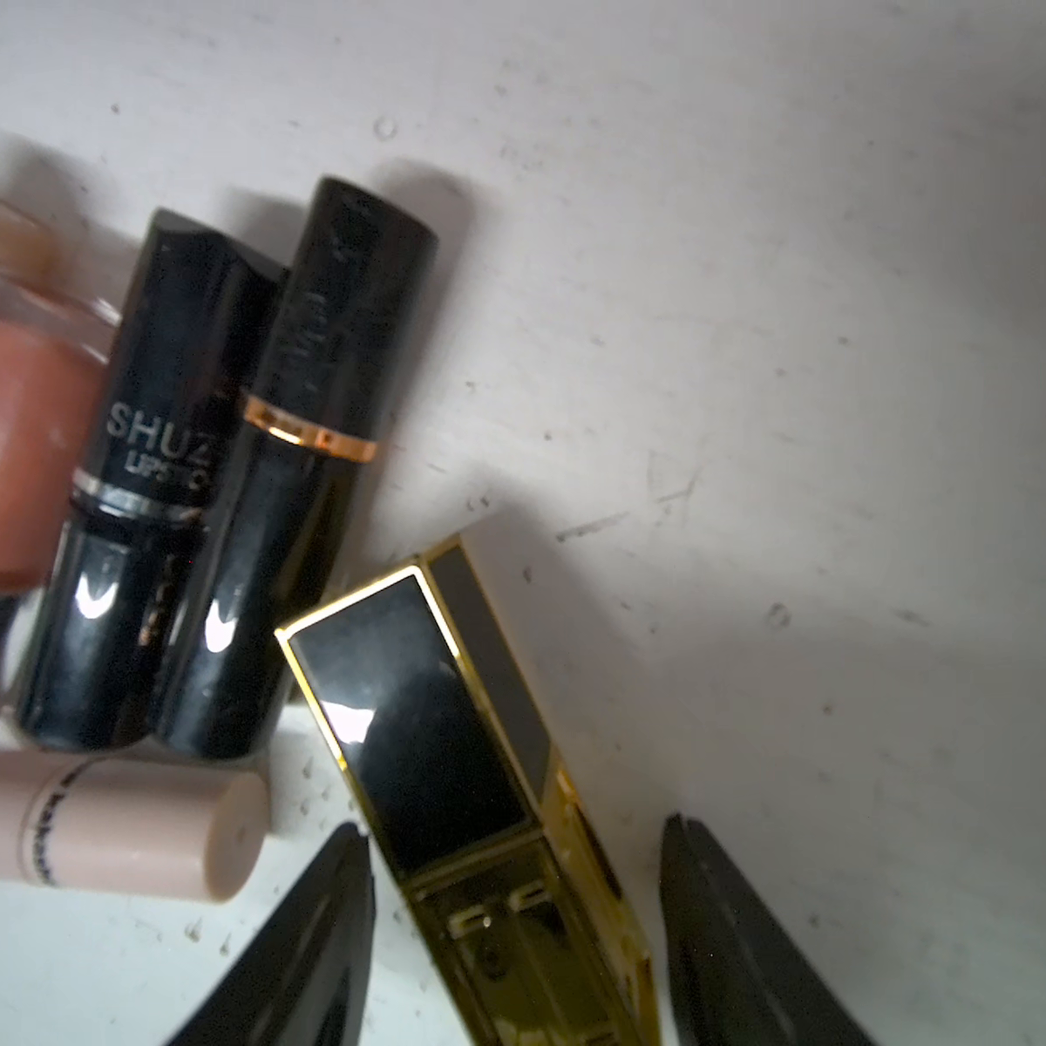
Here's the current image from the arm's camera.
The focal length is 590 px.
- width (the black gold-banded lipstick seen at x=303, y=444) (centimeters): 1.7
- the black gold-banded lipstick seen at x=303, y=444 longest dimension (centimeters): 7.8
